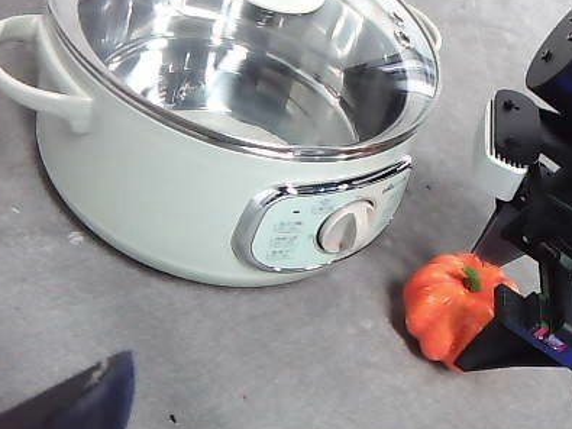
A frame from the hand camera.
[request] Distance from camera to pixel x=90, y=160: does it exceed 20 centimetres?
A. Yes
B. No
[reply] A.
